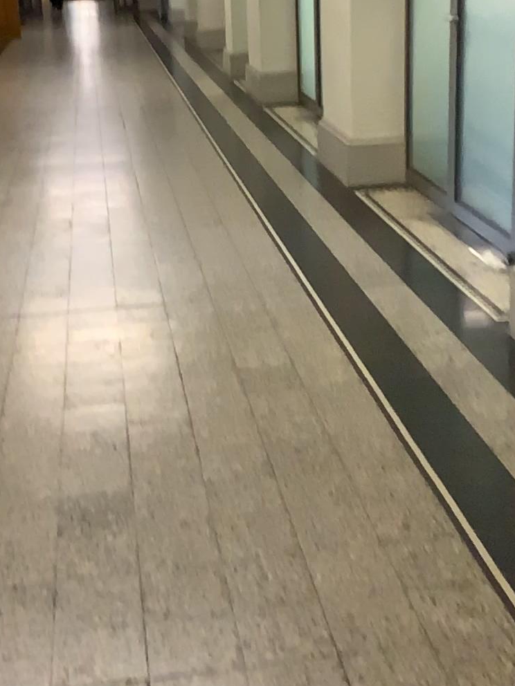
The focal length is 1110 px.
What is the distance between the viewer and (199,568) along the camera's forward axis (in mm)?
2751

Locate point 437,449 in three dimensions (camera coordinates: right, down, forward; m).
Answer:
(0.53, 0.31, 3.32)

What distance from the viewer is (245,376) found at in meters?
3.88

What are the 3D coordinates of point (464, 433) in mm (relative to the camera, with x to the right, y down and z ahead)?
(625, 272, 3421)

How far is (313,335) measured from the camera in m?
4.24

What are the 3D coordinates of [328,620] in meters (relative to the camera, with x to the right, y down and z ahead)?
(0.16, 0.61, 2.54)

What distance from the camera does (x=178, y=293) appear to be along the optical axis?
4.69 metres

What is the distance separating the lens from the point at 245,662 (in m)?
2.41

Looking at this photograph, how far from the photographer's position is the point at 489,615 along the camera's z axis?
2.54 m

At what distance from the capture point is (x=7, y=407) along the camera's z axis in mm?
3697

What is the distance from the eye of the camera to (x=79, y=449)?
3391 millimetres

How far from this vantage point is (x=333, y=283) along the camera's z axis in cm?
481
